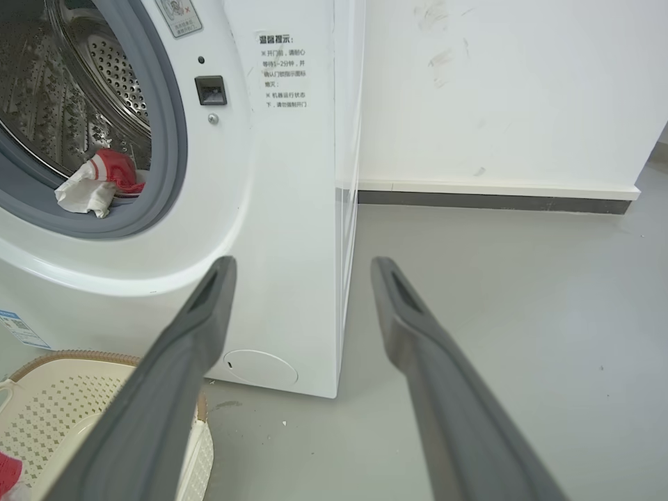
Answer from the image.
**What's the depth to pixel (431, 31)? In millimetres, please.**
approximately 712 mm

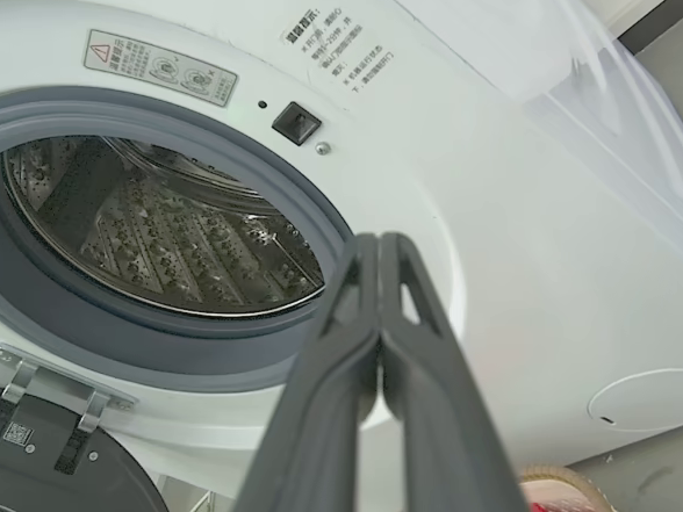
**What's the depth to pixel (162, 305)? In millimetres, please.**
approximately 642 mm

